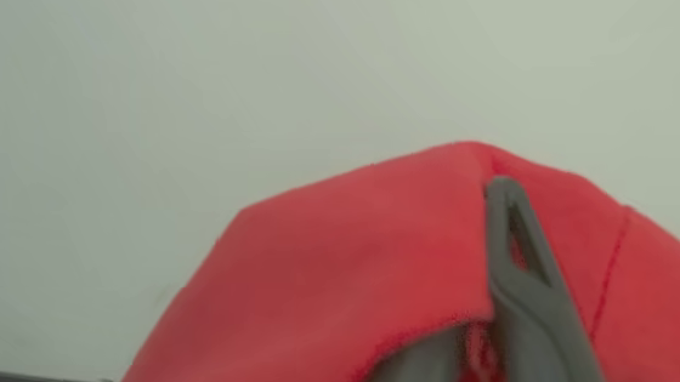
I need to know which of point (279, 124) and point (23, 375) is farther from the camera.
point (23, 375)
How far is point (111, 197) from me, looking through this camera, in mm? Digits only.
709
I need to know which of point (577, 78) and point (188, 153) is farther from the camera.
point (188, 153)
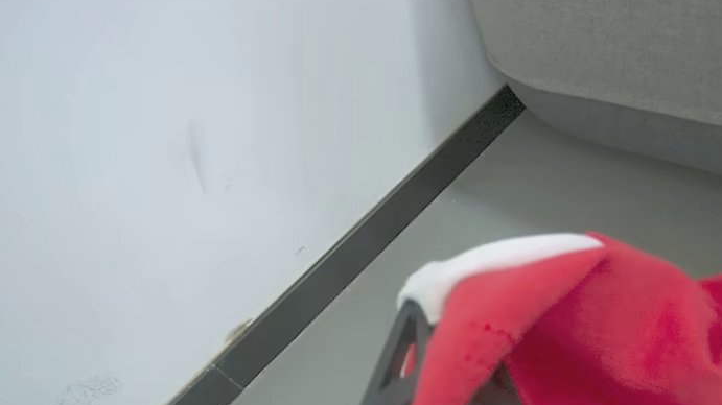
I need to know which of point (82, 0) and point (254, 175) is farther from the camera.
point (254, 175)
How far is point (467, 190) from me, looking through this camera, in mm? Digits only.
563
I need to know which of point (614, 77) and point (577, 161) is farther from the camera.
point (577, 161)
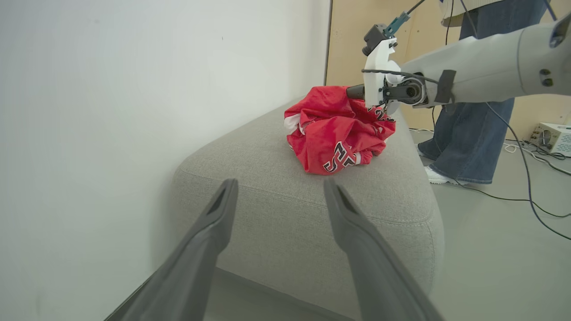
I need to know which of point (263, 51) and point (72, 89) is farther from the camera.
point (263, 51)
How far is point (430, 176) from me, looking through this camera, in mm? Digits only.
1003
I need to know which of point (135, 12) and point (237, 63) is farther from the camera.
point (237, 63)
